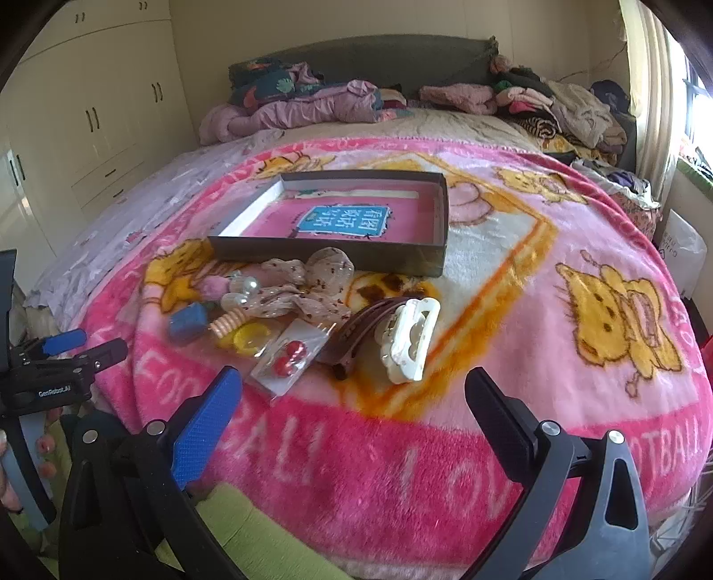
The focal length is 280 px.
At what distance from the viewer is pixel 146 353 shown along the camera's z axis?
0.757ft

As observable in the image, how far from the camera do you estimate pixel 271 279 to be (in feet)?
0.88

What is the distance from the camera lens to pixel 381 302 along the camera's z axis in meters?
0.25

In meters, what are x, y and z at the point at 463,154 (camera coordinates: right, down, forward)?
(0.288, -0.367, 0.612)

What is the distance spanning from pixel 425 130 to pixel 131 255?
104.4 centimetres

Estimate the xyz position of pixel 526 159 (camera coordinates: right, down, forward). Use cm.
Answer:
(49.5, -38.5, 59.8)

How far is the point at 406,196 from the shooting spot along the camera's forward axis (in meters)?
0.43

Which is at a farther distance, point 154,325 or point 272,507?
point 154,325

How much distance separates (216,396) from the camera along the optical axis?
0.294 feet

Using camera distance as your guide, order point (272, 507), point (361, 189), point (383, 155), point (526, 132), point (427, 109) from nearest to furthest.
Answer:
point (272, 507)
point (361, 189)
point (383, 155)
point (526, 132)
point (427, 109)

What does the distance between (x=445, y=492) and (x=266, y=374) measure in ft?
0.55

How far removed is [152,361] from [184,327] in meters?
0.06

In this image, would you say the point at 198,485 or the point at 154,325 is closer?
the point at 198,485

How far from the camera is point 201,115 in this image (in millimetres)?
2081

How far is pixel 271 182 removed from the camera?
18.08 inches

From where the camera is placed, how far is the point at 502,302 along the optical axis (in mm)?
241

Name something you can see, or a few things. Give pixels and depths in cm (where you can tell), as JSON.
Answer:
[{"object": "shallow box", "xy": [439, 214]}, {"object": "blanket", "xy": [513, 277], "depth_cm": 26.4}]

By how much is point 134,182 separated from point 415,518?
2.75 metres
